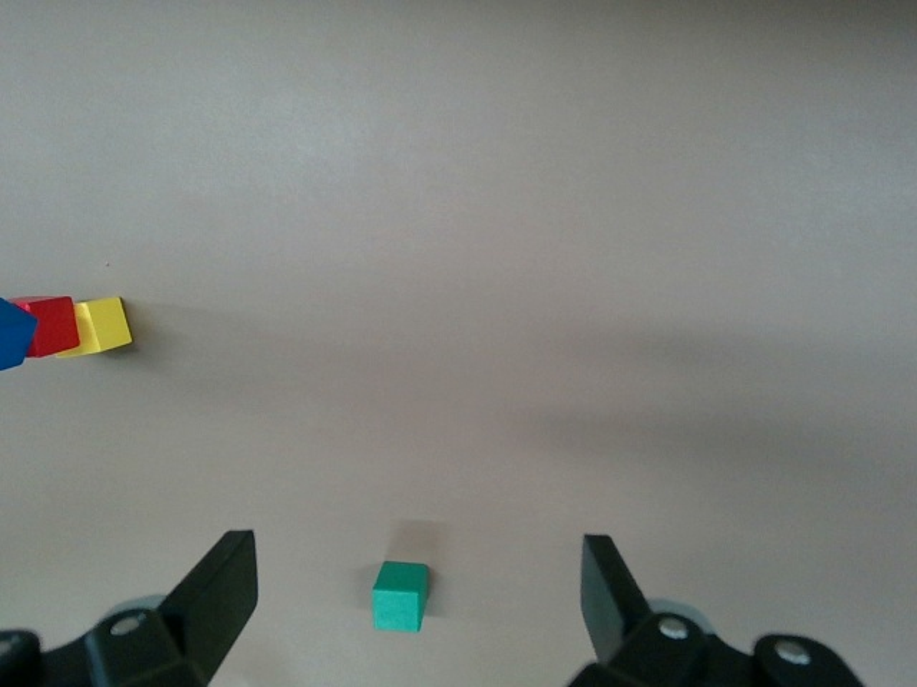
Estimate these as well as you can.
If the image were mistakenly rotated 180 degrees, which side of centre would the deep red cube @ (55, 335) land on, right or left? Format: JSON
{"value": "right"}
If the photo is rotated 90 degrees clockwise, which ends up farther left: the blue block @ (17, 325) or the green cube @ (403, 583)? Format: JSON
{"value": "the green cube"}
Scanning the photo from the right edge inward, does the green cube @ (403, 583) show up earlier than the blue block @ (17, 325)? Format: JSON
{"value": "yes"}
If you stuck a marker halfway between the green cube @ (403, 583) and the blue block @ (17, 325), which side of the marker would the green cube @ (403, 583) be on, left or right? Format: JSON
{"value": "right"}
